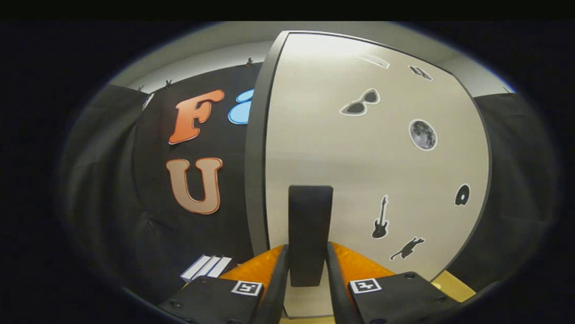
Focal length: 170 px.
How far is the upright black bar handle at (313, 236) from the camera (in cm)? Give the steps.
Physical size ≈ 3.3 cm
Edges: (288, 236), (328, 236)
Size in pixels = 328 - 288 = 40 px
Depth = focal length * physical size / size in pixels = 170 * 3.3 / 40 = 14.0 cm
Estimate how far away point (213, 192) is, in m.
0.635
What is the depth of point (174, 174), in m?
0.628
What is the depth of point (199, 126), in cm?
62.0
